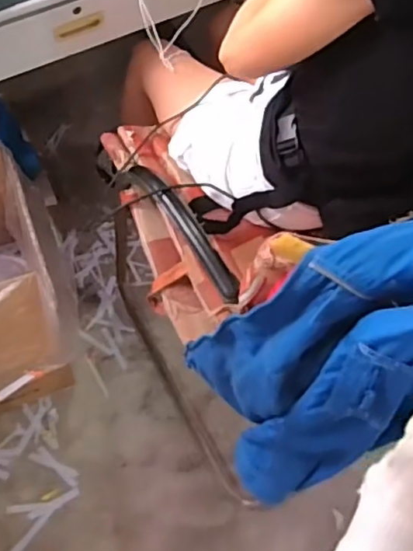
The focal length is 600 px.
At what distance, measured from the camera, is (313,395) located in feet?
2.238

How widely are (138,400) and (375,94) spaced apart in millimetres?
958

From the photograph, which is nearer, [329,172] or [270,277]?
[270,277]

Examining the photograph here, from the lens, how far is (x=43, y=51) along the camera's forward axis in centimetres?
104.0

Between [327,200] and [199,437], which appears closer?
[327,200]

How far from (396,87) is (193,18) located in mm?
494

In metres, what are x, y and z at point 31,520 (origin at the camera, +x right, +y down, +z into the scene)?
(-0.382, 0.511, 1.344)

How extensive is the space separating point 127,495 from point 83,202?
0.752 meters

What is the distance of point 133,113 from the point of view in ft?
4.123

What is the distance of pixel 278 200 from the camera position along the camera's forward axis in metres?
0.925

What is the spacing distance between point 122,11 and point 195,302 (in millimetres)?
549

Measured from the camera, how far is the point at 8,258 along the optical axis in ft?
4.595

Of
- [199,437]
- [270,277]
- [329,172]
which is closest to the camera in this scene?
[270,277]

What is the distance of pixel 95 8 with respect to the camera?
101.8 cm

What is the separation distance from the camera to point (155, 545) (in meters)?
1.362

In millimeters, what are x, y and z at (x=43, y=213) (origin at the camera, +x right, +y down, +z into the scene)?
(-337, -129, 1194)

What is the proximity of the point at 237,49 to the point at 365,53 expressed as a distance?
15.7 cm

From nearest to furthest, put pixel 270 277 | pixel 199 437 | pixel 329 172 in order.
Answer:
pixel 270 277 → pixel 329 172 → pixel 199 437

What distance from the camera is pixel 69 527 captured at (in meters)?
1.357

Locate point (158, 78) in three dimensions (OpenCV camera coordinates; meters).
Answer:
(-0.092, -0.383, 1.113)

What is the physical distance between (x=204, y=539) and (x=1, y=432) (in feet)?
1.624

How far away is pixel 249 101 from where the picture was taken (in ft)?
3.117
